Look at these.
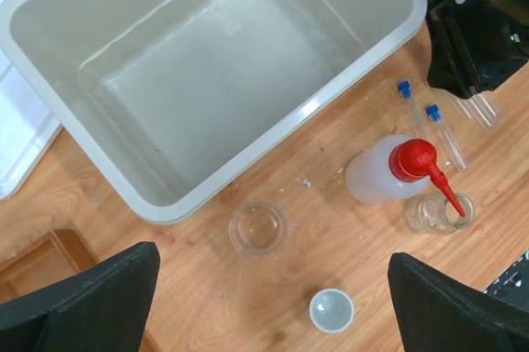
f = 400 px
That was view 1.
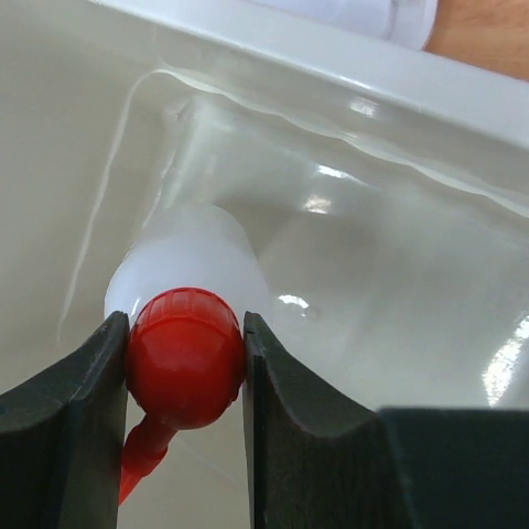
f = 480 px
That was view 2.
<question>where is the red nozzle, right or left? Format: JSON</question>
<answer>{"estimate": "left"}</answer>
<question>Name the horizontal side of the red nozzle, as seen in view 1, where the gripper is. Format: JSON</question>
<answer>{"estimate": "left"}</answer>
